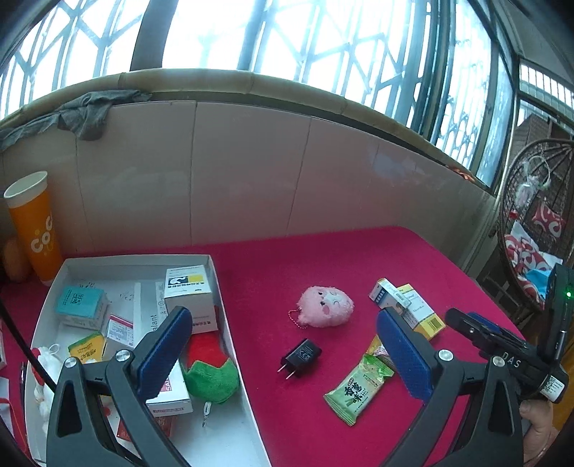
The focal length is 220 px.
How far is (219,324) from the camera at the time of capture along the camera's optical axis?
24.2cm

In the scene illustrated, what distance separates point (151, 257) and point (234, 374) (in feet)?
0.672

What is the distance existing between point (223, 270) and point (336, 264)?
0.693 feet

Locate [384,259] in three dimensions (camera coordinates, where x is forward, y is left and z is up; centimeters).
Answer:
(46.4, -22.5, -3.6)

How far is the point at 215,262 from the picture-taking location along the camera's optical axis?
35.9 cm

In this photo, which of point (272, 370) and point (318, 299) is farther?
point (318, 299)

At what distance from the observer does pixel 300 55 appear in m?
0.445

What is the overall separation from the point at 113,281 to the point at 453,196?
1187 millimetres

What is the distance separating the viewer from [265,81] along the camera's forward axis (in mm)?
295

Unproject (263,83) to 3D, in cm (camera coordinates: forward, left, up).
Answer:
(29.6, 3.4, 26.6)

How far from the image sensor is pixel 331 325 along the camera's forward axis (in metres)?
0.278

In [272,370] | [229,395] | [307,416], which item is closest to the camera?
[229,395]

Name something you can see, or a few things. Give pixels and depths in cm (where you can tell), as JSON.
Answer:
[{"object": "orange paper cup", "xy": [34, 226]}, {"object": "pink plush", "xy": [327, 305], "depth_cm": 27.4}, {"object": "tiled wall", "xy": [251, 172], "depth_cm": 35.7}, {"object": "grey rag", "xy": [86, 111]}, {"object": "wicker chair", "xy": [538, 230]}, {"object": "green snack packet", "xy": [359, 392], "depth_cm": 20.2}]

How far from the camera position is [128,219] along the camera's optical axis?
0.298m

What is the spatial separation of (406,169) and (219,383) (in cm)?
63.0

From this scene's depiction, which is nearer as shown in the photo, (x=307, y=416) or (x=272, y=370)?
(x=307, y=416)

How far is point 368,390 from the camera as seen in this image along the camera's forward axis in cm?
20.3

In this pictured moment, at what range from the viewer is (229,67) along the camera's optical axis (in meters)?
0.381
